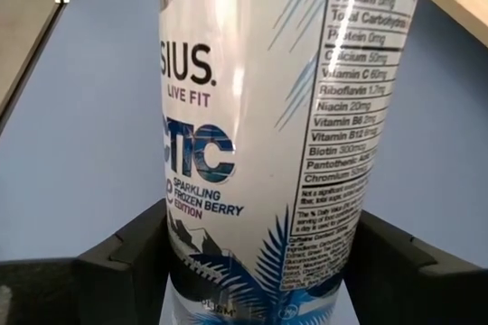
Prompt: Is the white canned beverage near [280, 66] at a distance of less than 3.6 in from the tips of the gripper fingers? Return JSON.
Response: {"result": true}

